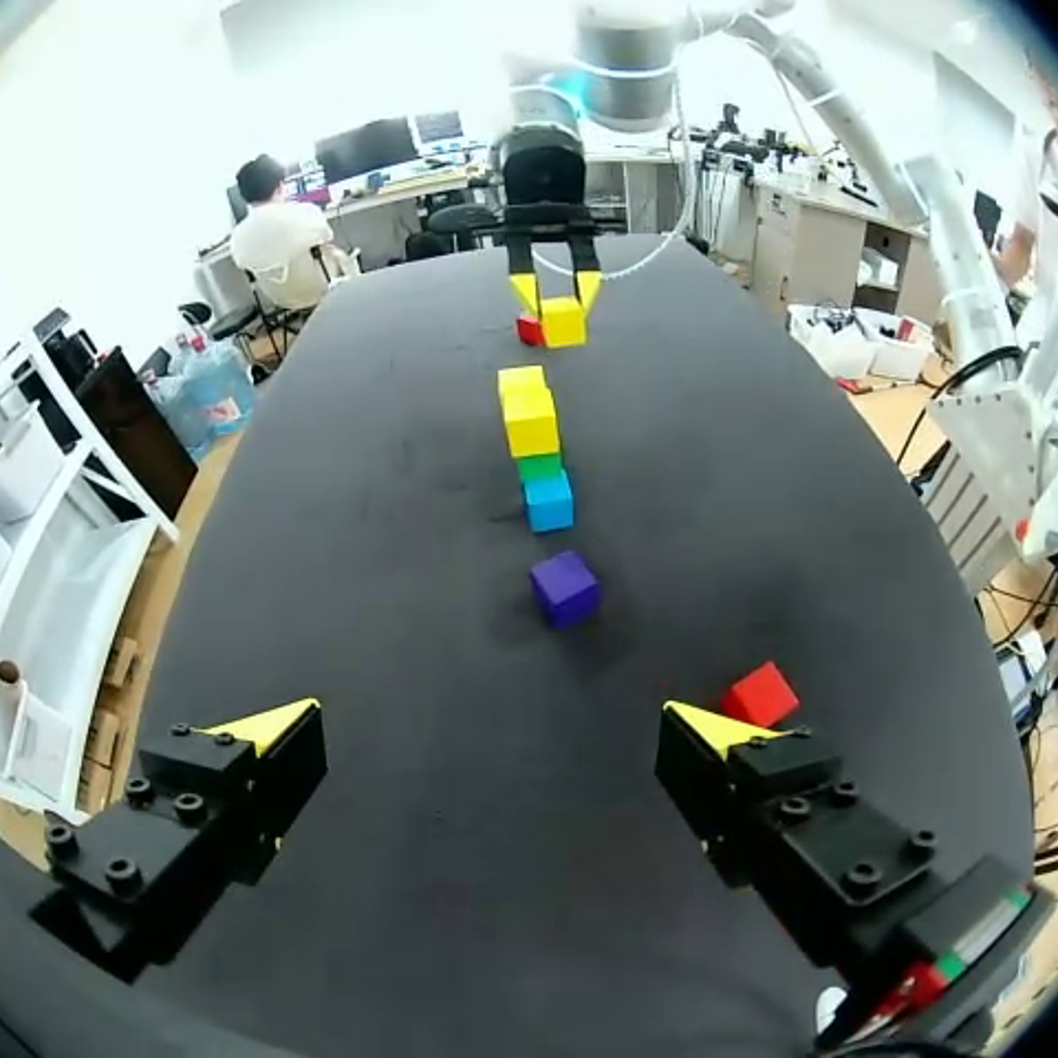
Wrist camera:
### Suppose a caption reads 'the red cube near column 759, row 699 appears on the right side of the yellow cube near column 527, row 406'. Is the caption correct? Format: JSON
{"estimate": "yes"}

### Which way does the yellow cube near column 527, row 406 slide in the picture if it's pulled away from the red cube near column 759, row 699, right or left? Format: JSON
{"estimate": "left"}

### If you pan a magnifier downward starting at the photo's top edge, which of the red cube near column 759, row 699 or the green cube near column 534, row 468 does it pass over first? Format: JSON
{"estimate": "the green cube"}

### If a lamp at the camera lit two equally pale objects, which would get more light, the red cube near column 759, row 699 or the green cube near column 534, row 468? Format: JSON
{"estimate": "the red cube"}

